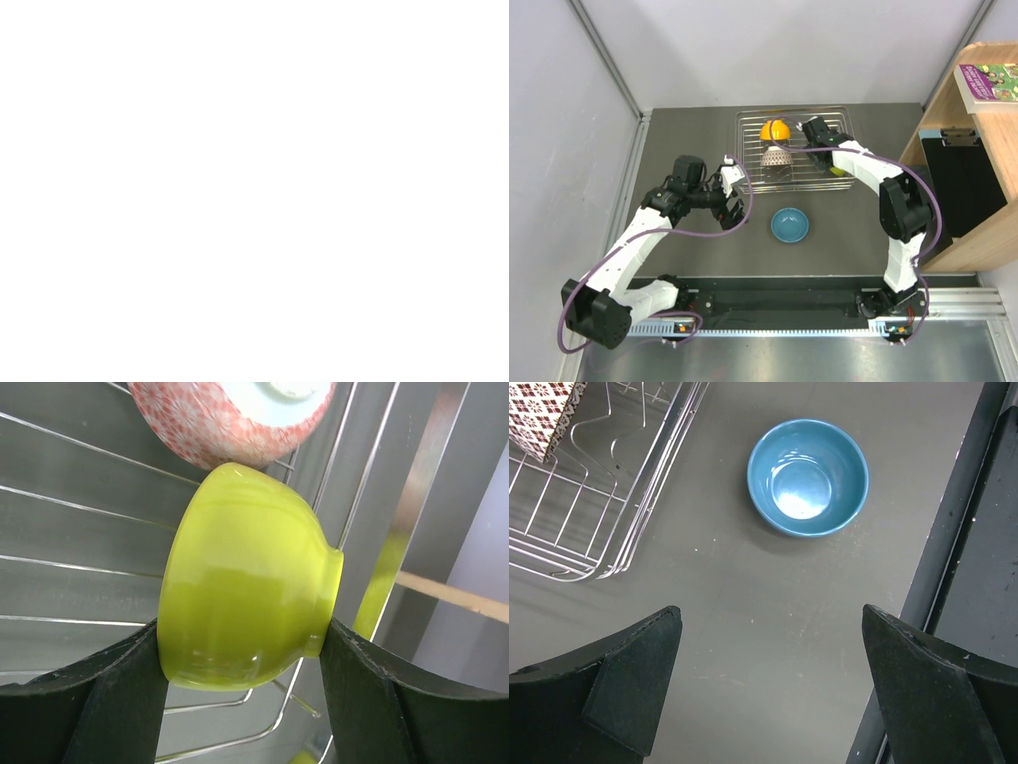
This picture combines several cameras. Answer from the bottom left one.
In this photo, of the surface at x=186, y=675 and the pink patterned bowl @ x=231, y=418, the one closer to the camera is the surface at x=186, y=675.
In this photo, of the lime green bowl @ x=247, y=605 and the surface at x=248, y=442, the one closer to the camera is the lime green bowl @ x=247, y=605.
In this photo, of the dish rack @ x=72, y=574 and the surface at x=442, y=577, the one closer to the camera is the dish rack @ x=72, y=574.
In this photo, of the surface at x=340, y=617 and the surface at x=267, y=401, the one closer to the camera is the surface at x=267, y=401.
